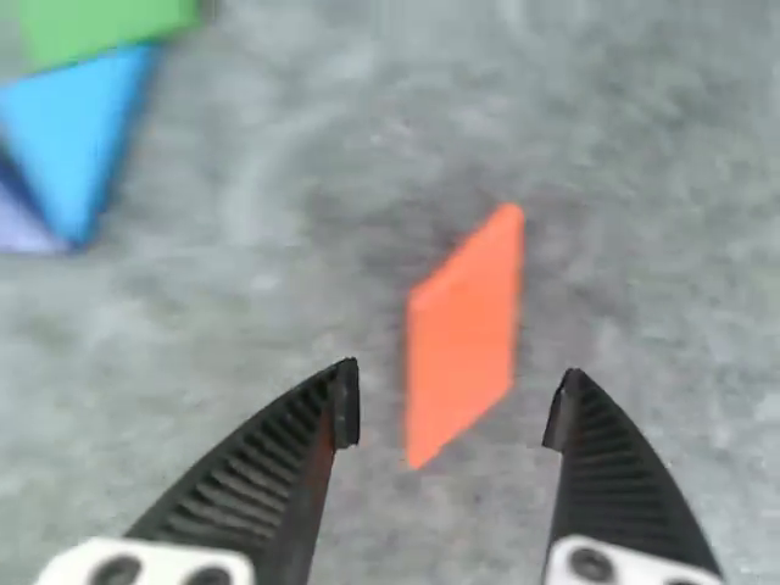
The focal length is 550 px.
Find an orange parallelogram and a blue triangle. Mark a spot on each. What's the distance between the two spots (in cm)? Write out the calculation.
Orange parallelogram: at (463, 333), depth ≈ 14.6 cm
Blue triangle: at (73, 122), depth ≈ 12.2 cm
Gap across the image ≈ 10.1 cm
Depth gap = 14.6 - 12.2 = 2.4 cm
Total distance = sqrt(gap across the image^2 + depth gap^2) = sqrt(10.1^2 + 2.4^2) = 10.4 cm
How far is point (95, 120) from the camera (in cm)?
12.2
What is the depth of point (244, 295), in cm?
14.3
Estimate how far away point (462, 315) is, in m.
0.144
